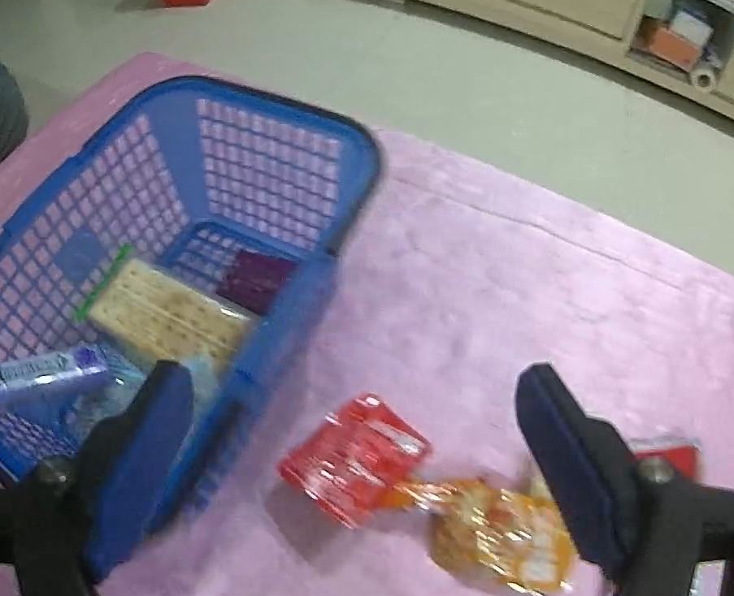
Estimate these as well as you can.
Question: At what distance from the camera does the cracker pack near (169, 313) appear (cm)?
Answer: 30 cm

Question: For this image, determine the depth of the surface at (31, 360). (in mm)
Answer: 250 mm

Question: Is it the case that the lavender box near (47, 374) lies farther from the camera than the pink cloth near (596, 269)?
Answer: No

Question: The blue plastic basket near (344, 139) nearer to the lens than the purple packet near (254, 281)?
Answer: Yes

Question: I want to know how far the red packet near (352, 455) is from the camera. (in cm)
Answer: 29 cm

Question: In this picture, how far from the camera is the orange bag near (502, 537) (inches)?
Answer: 10 in

